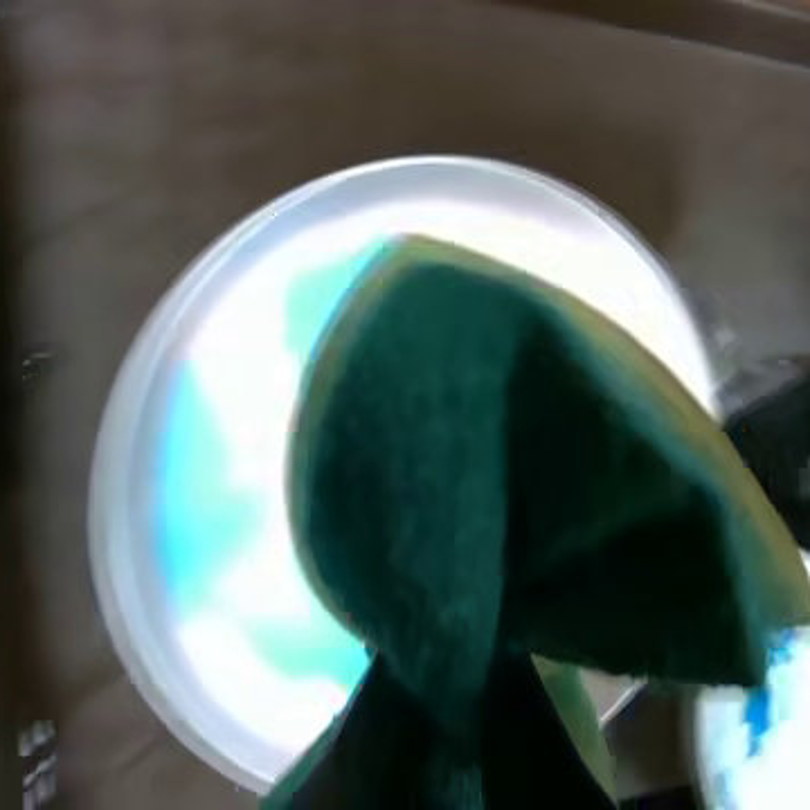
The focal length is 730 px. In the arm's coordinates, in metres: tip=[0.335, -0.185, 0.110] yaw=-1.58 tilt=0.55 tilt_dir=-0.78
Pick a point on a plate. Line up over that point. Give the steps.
Plate: pixel (221, 471)
Going straight down, the gripper lands at: (283, 495)
Offset right in the picture ≈ -0.017 m
Offset up in the picture ≈ 0.008 m
Picture right, in the arm's axes = (cos(yaw), sin(yaw)) = (cos(-1.58), sin(-1.58)) = (-0.009, -1.000)
Picture up, in the arm's axes = (-sin(yaw), cos(yaw)) = (1.000, -0.009)
Move = offset right * picture right + offset up * picture up = -0.017 * (-0.009, -1.000) + 0.008 * (1.000, -0.009) = (0.008, 0.017) m
Target = tip + move = (0.335, -0.185) + (0.008, 0.017) = (0.343, -0.168) m
Length of the move = sqrt(0.008^2 + 0.017^2) = 0.019 m
Lined up to begin with (within 0.02 m)? 0.019 < 0.02, so yes
